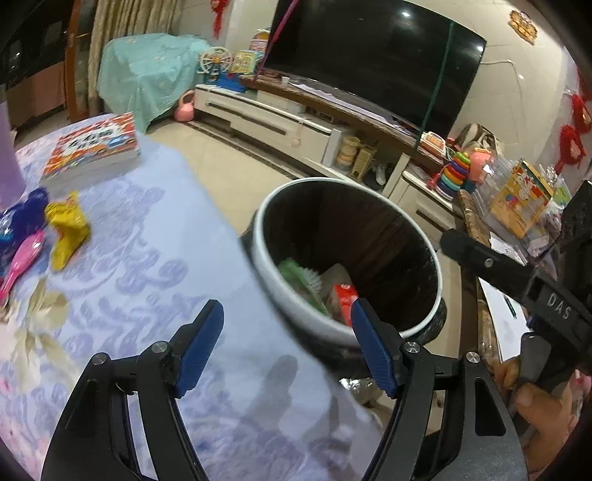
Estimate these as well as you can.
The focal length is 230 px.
Q1. what depth is point x=326, y=179 at
A1. 0.268 m.

Q2. Checking: how far is point x=248, y=217 from my camera right now?
A2. 0.993 m.

Q3. Please report the distance between the lens and point x=209, y=250.
A3. 0.184 m.

Q4. Depth estimate for point x=180, y=306, please.
A4. 0.148 m.

Q5. quick check: point x=366, y=130 or point x=322, y=407 closer to cam?
A5. Point x=322, y=407.

